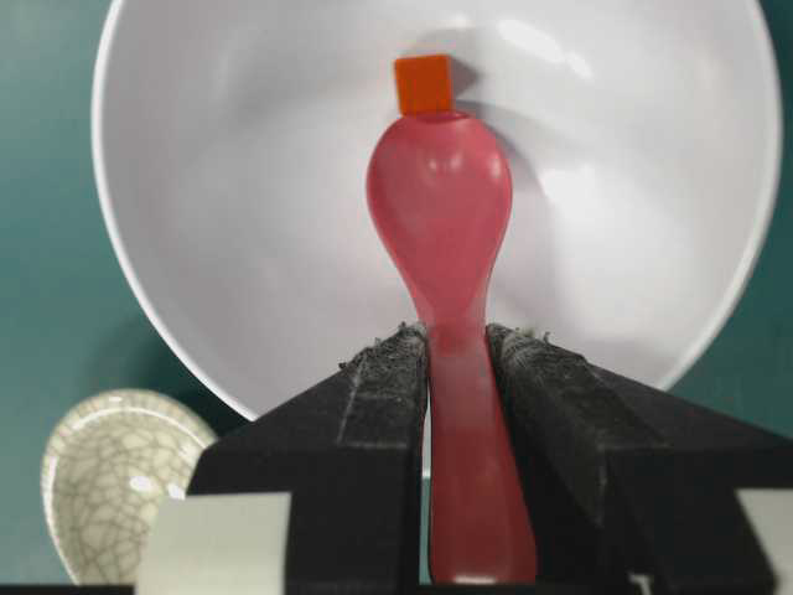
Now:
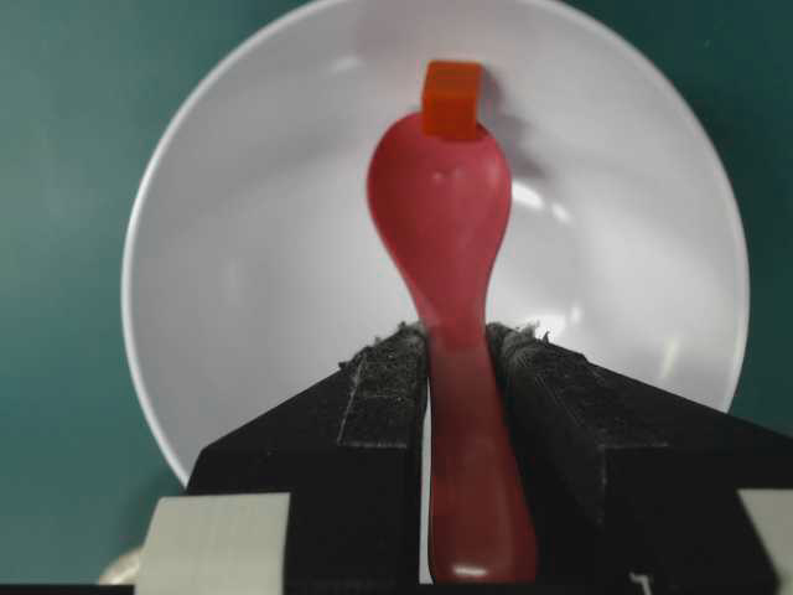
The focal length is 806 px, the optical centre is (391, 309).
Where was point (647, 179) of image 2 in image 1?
[682, 39]
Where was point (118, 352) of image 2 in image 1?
[87, 190]
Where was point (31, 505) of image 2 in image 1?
out of view
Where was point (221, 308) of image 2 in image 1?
[202, 145]
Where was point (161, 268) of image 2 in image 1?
[138, 91]
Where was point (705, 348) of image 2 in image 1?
[721, 229]
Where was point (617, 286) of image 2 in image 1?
[631, 160]
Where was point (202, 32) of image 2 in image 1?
out of view
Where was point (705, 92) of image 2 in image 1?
out of view
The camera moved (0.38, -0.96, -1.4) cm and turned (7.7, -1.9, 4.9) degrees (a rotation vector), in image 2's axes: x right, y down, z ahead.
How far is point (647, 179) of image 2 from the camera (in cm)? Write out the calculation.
Same point in image 1: (682, 39)
Lens distortion: small
With the camera's turn undone = (682, 39) rotated by (-7.7, 1.9, -4.9) degrees = (682, 128)
Parallax in y = 128 - 179 = -51 px
Pixels from centre = 128 - 309 = -181 px
Depth = (focal length * move down - pixels from centre * move ahead) / parallax = (806 * (-0.96) - (-181) * (-1.4)) / (-51) = (-773.76 - 253.4) / (-51) = -1027.16 / (-51) = 20.1 cm
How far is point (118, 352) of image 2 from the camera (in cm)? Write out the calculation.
Same point in image 1: (87, 190)
Lens distortion: small
With the camera's turn undone = (87, 190) rotated by (-7.7, 1.9, -4.9) degrees = (115, 324)
Parallax in y = 324 - 352 = -28 px
Pixels from centre = 324 - 309 = 15 px
Depth = (focal length * move down - pixels from centre * move ahead) / parallax = (806 * (-0.96) - 15 * (-1.4)) / (-28) = (-773.76 - (-21)) / (-28) = -752.76 / (-28) = 26.9 cm
